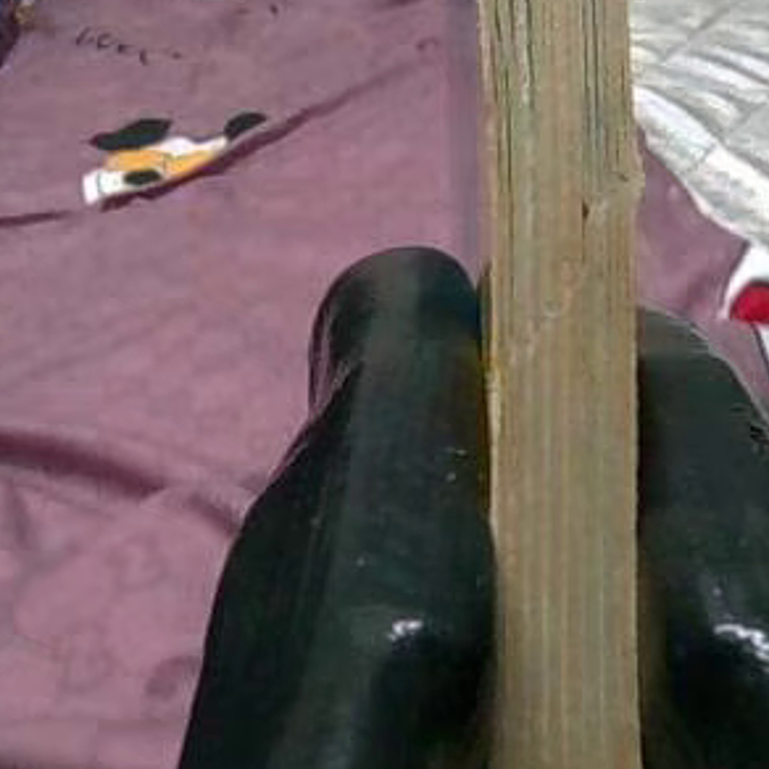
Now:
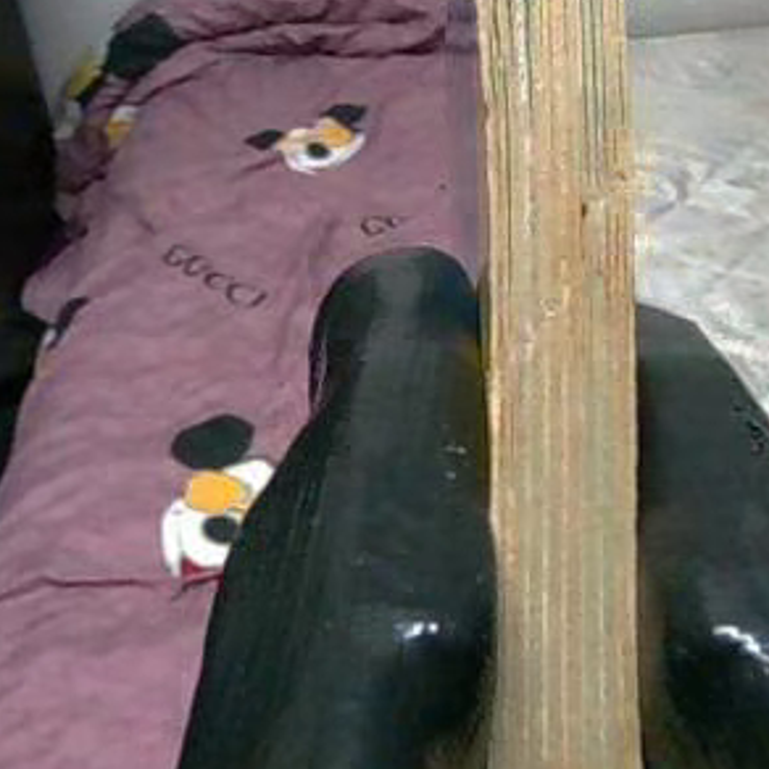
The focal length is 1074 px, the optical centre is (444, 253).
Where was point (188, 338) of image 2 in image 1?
[102, 85]
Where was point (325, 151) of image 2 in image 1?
out of view
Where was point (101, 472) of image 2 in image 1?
[18, 166]
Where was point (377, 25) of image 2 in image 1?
out of view
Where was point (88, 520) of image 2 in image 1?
[6, 190]
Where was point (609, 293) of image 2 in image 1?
moved
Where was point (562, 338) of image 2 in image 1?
moved
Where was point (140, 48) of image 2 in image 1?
out of view
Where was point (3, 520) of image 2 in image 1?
out of view
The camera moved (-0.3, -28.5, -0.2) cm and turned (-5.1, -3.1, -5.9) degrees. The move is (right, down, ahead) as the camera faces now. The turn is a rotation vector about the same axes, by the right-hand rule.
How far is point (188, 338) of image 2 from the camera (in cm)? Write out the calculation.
Same point in image 1: (102, 85)
Lens distortion: small
Corrected for the turn = (102, 85) rotated by (5.1, 3.1, 5.9) degrees = (183, -43)
Disparity in y = -43 - 338 = -381 px
Pixels from centre = -43 - 253 = -296 px
Depth = (focal length * move down - pixels from centre * move ahead) / disparity = (1074 * (-28.5) - (-296) * (-0.2)) / (-381) = (-30609 - 59.2) / (-381) = -30668.2 / (-381) = 80.5 cm
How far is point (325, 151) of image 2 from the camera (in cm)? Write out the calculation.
Same point in image 1: out of view, so can't triangulate
Estimated depth: about 102.8 cm
